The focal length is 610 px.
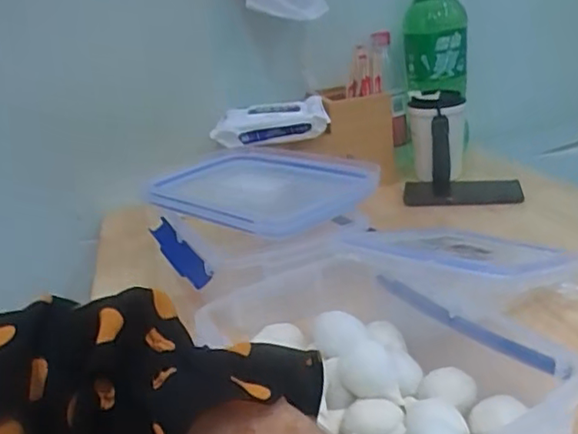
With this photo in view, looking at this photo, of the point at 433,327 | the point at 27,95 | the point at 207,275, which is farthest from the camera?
the point at 27,95

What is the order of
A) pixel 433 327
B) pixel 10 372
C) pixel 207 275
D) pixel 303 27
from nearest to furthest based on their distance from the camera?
pixel 10 372 → pixel 433 327 → pixel 207 275 → pixel 303 27

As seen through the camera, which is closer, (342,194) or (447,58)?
(342,194)

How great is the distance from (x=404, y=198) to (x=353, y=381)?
0.503 meters

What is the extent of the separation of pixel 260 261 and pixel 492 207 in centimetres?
41.7

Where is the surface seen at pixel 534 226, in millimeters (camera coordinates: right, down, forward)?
(314, 12, 782)

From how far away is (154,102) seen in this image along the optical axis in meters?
0.682

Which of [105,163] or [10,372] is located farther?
[105,163]

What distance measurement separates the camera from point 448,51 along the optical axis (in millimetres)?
957

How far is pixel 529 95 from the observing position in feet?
3.648

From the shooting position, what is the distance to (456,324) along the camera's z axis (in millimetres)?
475

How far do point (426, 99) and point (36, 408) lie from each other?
79.6 centimetres

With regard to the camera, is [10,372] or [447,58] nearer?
[10,372]

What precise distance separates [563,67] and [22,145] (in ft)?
3.048

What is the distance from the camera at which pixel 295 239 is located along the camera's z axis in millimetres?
581

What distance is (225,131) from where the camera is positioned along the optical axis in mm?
897

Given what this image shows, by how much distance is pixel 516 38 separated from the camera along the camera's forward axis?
3.398 ft

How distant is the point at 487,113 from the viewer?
1.095 metres

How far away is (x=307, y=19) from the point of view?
3.032 feet

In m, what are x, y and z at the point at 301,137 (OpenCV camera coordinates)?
(0.018, -0.115, 0.887)

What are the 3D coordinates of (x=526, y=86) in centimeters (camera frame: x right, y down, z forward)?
(42.8, -23.4, 110.2)

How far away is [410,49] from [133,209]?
476 mm

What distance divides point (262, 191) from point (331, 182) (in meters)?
0.080
